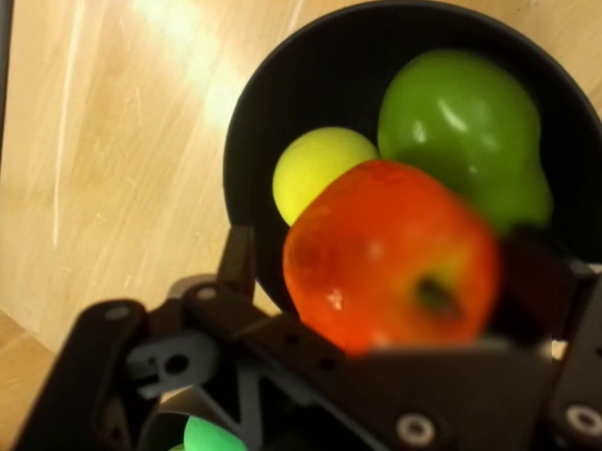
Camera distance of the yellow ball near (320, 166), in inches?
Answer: 9.0
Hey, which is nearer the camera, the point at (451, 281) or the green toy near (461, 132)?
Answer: point at (451, 281)
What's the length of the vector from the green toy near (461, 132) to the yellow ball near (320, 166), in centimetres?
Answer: 7.2
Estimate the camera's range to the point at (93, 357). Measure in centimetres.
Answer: 8.9
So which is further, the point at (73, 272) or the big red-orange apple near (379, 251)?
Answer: point at (73, 272)
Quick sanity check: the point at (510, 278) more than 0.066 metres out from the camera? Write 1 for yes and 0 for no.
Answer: 1
